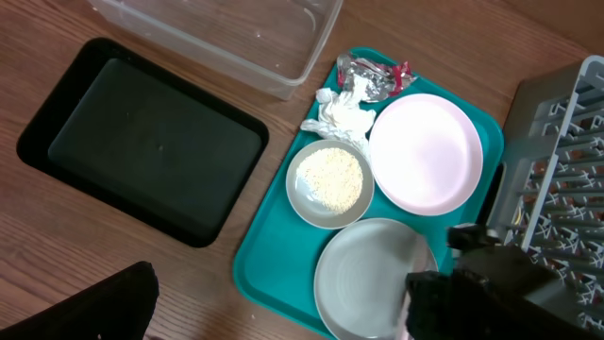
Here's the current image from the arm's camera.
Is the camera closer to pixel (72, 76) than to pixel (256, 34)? yep
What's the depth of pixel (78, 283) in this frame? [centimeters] That's 39.9 cm.
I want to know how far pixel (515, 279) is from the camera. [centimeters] The depth is 20.7 cm.
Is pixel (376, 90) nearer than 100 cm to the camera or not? yep
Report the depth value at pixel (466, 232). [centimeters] Its depth is about 33.5 cm.
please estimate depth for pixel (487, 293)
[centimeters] Somewhere near 7.7 cm.
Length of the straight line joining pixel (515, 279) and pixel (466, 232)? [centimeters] Roughly 13.4 cm.
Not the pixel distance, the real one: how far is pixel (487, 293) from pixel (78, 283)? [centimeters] I get 48.4 cm.
